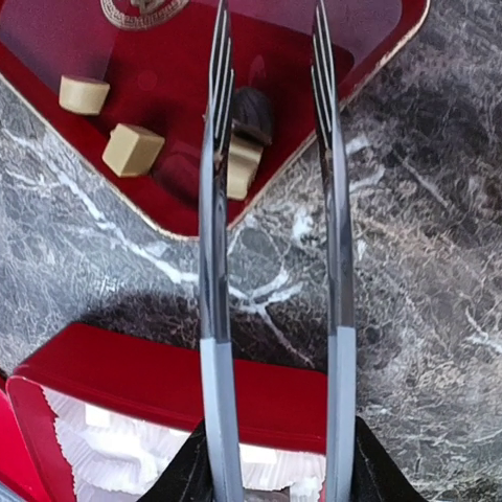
Does a forward translation of 8.1 cm carry the gripper's fingertips past the point level with the red tray at (x=35, y=41)?
(1) No
(2) Yes
=> 1
As seen in the frame, on which horizontal side of the red tray at (x=35, y=41) are the fingertips?
(1) right
(2) left
=> 1
Quick question: up or down in the image to get the gripper away from the red tray at (x=35, y=41)?
(1) up
(2) down
=> 2
